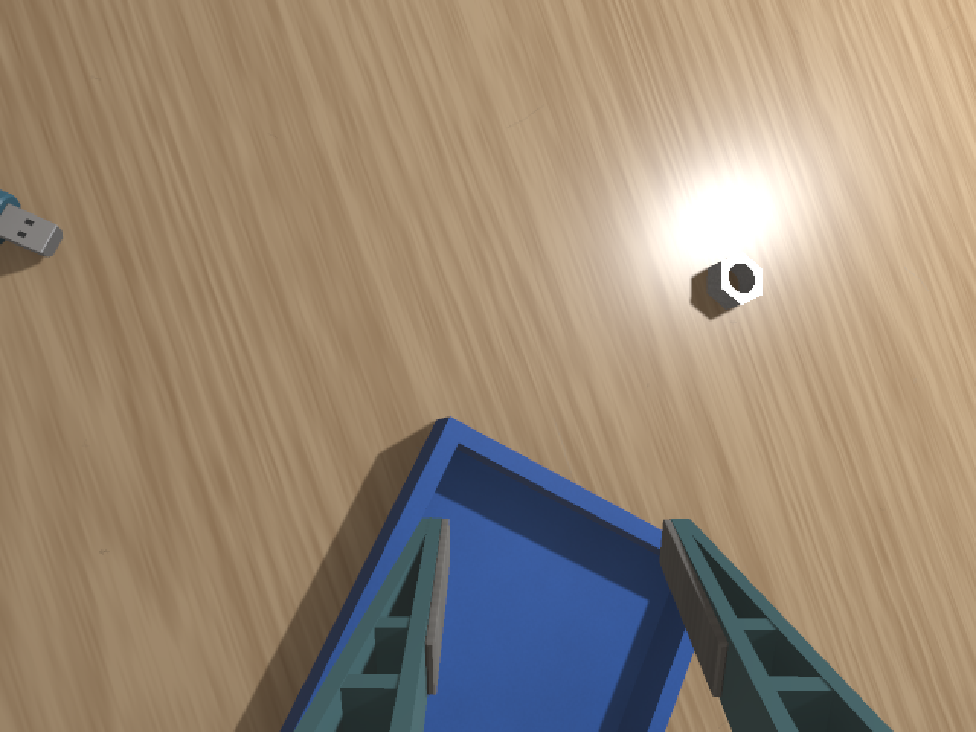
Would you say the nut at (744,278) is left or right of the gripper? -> Pretty sure it's right.
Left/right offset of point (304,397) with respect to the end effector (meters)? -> 0.063 meters left.
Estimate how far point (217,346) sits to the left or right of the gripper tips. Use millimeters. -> Should be 85 millimeters left.
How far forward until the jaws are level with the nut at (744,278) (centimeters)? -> The nut at (744,278) is 14.2 centimeters ahead.
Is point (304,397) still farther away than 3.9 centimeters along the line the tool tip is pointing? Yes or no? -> yes
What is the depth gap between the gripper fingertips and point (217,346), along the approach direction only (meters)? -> Roughly 0.084 meters ahead of the tips.
